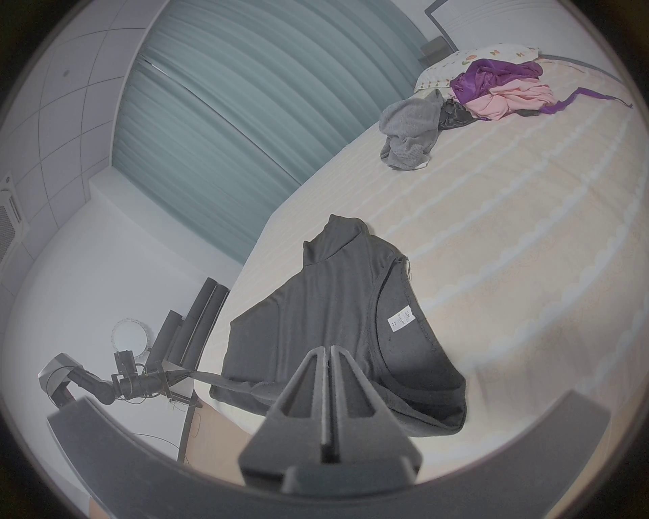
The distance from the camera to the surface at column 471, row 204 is 19.9 cm.
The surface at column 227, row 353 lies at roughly 49.1 cm from the camera.
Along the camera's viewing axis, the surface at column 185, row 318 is 176.6 cm out.
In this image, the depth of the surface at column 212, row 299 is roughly 205.8 cm.
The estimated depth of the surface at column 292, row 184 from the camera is 168.5 cm.
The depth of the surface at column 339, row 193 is 59.7 cm.
